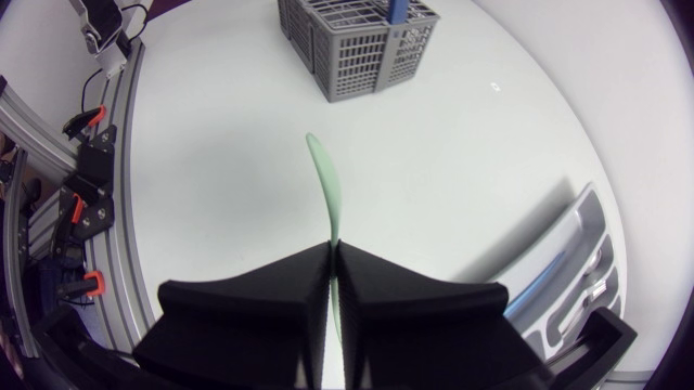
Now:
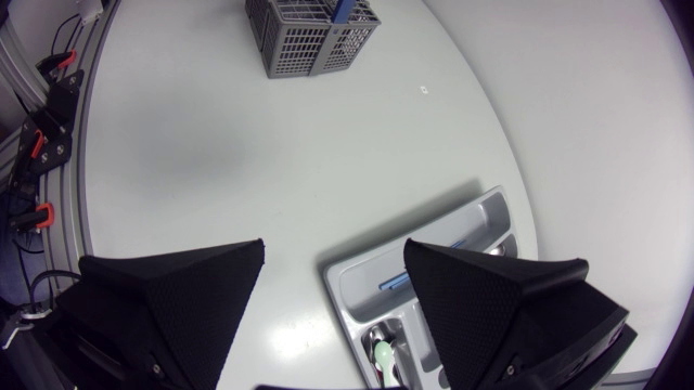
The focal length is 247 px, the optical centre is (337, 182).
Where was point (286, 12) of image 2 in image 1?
[333, 20]
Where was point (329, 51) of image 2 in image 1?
[392, 59]
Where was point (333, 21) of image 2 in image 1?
[390, 22]
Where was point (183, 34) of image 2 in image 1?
[220, 69]
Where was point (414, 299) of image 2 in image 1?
[524, 333]
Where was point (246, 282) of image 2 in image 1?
on the gripper
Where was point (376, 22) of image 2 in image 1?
[435, 16]
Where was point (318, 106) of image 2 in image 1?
[392, 126]
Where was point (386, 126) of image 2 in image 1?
[470, 136]
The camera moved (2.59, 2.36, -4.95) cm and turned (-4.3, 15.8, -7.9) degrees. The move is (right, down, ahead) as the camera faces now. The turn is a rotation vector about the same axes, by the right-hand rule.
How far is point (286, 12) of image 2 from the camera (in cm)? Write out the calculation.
Match in image 1: (333, 20)
Lens distortion: too large to triangulate
Depth ≈ 24.3 cm
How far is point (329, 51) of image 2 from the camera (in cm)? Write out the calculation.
Match in image 1: (392, 59)
Lens distortion: too large to triangulate
Depth ≈ 32.2 cm
